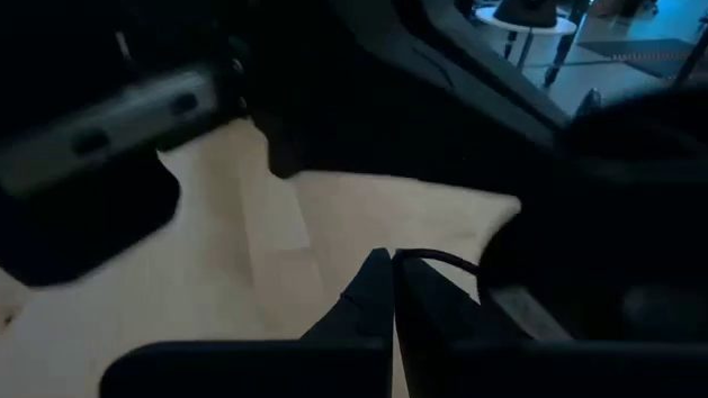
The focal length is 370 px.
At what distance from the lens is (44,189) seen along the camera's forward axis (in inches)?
2.61

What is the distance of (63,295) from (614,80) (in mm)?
3303

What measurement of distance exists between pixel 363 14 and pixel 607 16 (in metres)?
4.539

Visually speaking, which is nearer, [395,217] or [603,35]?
[395,217]

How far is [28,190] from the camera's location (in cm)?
6.4

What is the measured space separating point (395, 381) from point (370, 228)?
11.6cm

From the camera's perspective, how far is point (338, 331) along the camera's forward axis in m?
0.060

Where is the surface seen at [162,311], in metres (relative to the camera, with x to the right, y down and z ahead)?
(-0.113, 0.067, 0.215)

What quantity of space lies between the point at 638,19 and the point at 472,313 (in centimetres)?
453.4

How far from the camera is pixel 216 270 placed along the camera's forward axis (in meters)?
0.242

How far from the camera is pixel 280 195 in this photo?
1.001ft

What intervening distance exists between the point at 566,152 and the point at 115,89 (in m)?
0.095

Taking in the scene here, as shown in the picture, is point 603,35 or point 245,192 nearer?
point 245,192

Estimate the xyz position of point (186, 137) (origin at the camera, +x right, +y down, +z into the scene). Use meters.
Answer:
(-0.041, -0.015, 0.090)

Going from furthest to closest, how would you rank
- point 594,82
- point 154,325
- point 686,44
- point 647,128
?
point 686,44
point 594,82
point 154,325
point 647,128

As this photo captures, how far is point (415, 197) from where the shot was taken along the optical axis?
0.315 m

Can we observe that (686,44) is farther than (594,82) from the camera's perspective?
Yes

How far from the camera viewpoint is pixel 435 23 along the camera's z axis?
0.093m

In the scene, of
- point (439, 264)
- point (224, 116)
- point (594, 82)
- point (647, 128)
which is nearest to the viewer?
point (647, 128)

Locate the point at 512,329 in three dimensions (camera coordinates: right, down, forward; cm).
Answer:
(2.7, 2.2, 6.2)

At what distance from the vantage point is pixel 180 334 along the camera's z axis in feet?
0.674

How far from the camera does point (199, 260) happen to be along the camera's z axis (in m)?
0.247

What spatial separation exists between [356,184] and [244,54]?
0.786 feet
